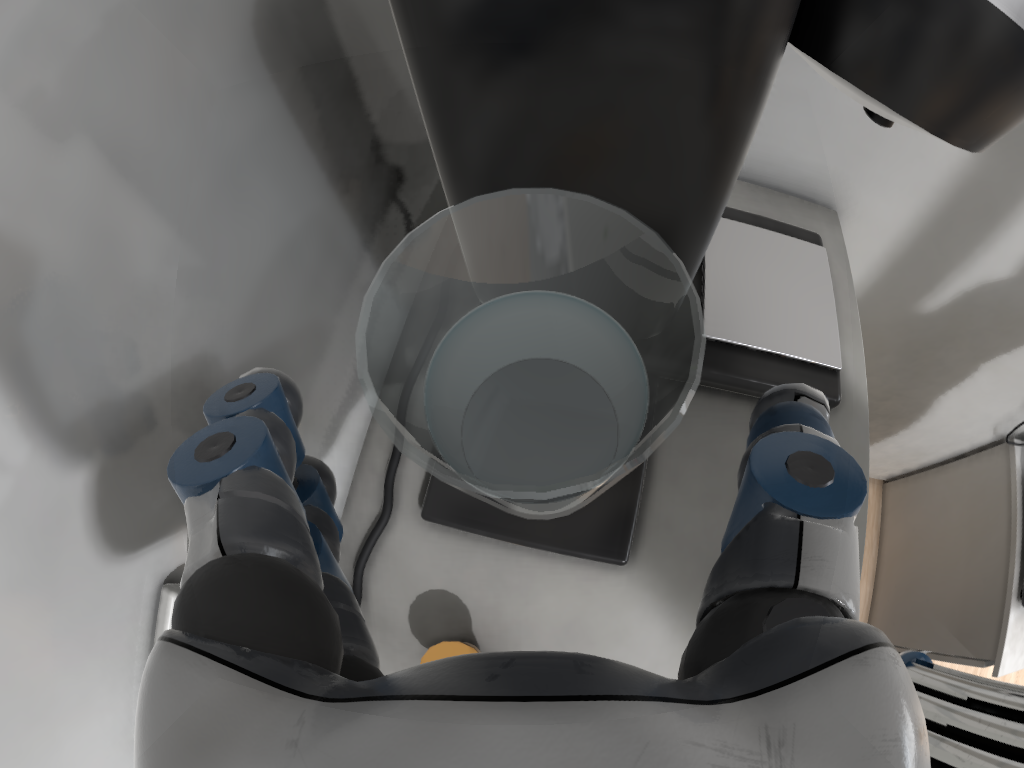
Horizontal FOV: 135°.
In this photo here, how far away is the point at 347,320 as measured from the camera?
21.9cm

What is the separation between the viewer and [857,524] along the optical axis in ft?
0.701

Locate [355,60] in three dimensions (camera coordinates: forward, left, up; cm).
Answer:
(15.8, 7.5, 15.4)

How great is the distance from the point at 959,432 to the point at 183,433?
119.6cm

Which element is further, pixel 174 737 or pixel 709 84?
pixel 709 84

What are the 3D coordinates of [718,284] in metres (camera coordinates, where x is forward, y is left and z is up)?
(0.254, -0.133, 0.064)

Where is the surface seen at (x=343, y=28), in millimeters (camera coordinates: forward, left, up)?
(140, 76, 161)

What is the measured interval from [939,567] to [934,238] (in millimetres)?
969

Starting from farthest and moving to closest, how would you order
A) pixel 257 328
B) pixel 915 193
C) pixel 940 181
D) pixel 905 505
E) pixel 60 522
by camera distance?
pixel 905 505 > pixel 915 193 > pixel 940 181 > pixel 257 328 > pixel 60 522

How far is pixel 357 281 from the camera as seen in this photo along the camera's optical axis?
22.1 centimetres

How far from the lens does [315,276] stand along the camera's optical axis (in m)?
0.183

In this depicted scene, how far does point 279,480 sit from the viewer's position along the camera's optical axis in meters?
0.069

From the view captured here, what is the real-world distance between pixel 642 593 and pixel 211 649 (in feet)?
0.762

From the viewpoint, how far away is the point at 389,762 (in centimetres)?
2.3

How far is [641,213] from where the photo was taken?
5.56 inches

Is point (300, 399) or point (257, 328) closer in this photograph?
point (300, 399)

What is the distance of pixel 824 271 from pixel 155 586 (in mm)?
413

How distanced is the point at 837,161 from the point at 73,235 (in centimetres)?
46.3

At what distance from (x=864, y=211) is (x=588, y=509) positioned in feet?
1.248

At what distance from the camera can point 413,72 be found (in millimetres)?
110

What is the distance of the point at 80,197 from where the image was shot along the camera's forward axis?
0.064m

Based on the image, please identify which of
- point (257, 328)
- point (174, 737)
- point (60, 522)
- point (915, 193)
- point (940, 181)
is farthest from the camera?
point (915, 193)

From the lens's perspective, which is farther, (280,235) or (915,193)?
(915,193)
